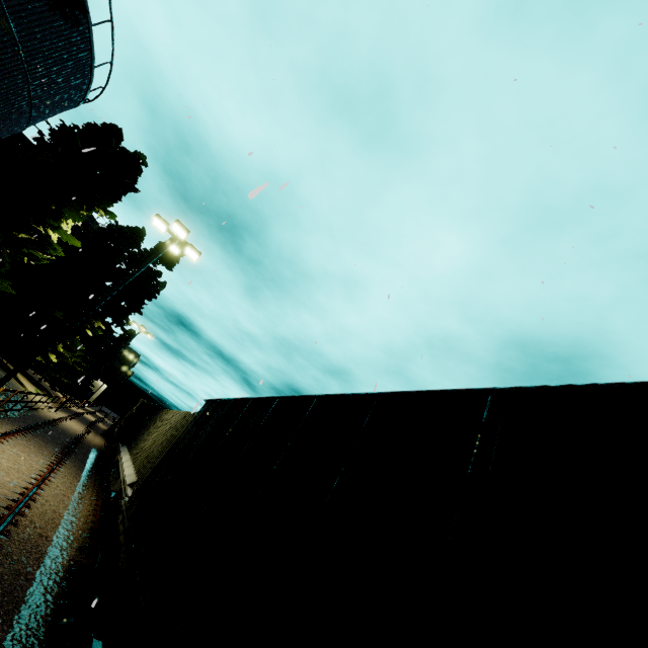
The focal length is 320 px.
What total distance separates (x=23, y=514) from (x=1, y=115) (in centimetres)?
1565

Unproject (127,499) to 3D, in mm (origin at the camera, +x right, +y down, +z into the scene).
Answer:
(-4808, 4289, 7910)

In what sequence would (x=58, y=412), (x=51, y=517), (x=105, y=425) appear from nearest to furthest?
(x=51, y=517) → (x=58, y=412) → (x=105, y=425)

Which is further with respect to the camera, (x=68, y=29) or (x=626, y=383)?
(x=68, y=29)

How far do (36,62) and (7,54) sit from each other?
1182 millimetres

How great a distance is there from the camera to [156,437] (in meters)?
12.6

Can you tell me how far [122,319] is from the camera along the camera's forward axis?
36.5m

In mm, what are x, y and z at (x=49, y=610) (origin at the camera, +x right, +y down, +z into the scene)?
(-4607, 4793, 5430)

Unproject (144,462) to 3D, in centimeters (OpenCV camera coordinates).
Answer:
(-608, 468, 1096)

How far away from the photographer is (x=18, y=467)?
10.5m

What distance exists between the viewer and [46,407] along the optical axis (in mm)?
27547

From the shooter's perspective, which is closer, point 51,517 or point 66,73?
point 51,517

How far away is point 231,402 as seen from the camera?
22.5 feet

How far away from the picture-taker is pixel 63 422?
25.3 m

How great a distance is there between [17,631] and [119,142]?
30.7 m

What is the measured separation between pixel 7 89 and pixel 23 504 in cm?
1519

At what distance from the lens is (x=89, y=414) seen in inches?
1994

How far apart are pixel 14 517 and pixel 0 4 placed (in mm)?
15650

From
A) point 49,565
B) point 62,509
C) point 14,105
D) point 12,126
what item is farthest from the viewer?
point 12,126

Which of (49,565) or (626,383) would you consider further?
(49,565)

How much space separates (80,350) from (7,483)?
30605 mm

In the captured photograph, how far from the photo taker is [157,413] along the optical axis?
1786 cm

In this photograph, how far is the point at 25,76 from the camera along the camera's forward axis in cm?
1278
